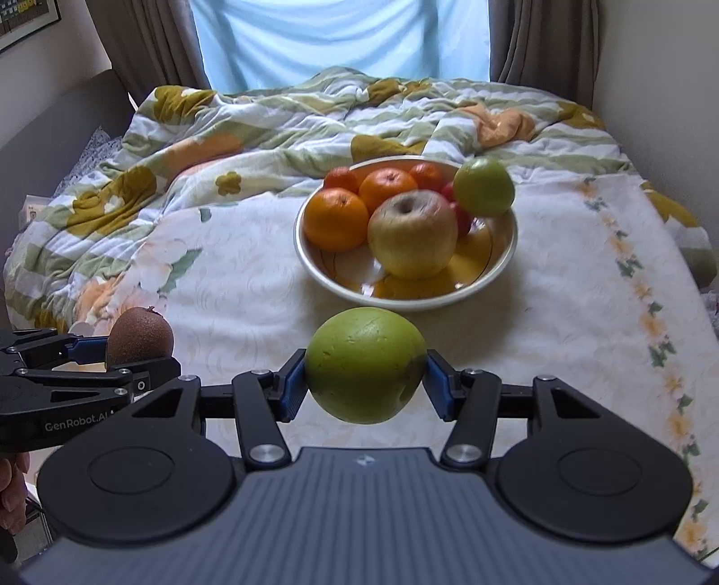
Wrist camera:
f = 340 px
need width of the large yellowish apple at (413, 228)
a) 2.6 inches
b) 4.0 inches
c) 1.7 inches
a
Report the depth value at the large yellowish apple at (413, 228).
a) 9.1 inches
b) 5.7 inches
a
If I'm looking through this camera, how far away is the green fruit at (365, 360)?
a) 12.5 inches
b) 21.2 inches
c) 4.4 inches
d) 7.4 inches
c
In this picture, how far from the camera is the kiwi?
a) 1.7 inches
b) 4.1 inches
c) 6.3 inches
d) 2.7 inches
c
